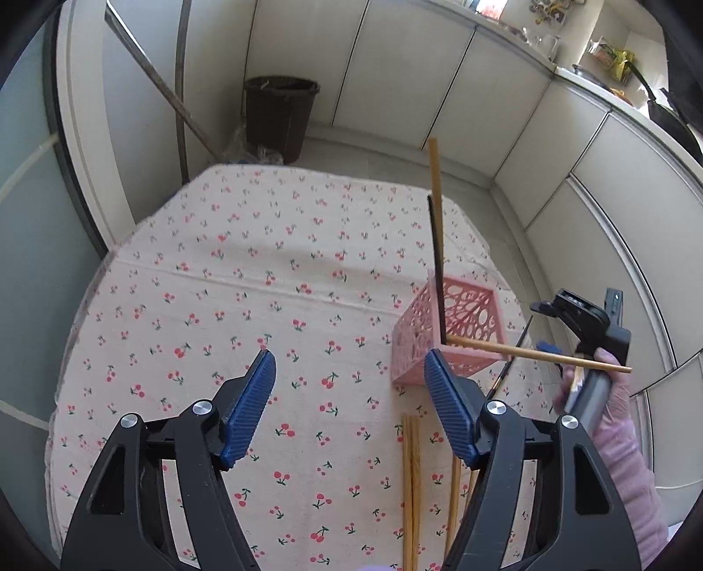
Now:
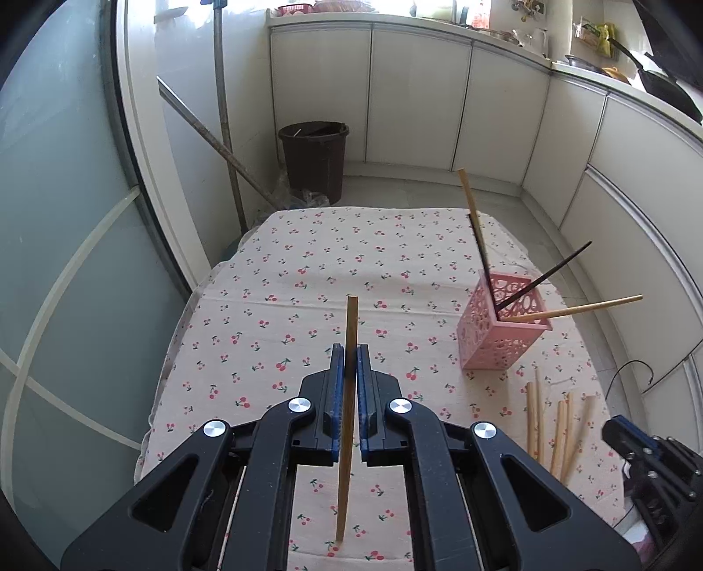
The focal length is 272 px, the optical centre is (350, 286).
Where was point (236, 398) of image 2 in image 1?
[131, 384]
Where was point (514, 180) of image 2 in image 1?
[487, 171]
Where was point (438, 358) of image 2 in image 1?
[364, 364]
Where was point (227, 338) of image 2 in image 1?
[130, 311]
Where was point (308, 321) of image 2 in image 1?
[216, 299]
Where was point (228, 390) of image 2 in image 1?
[124, 374]
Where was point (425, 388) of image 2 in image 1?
[343, 399]
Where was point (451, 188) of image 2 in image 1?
[418, 167]
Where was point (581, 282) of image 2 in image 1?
[539, 287]
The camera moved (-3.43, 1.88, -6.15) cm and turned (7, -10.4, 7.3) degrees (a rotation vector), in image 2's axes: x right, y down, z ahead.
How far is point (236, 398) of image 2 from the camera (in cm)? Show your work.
Same point in image 1: (131, 384)
Lens distortion: too large to triangulate
Depth by eye ≈ 27.1 cm
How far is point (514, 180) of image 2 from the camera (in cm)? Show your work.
Same point in image 1: (487, 171)
Lens distortion: too large to triangulate
Depth by eye ≈ 111.3 cm
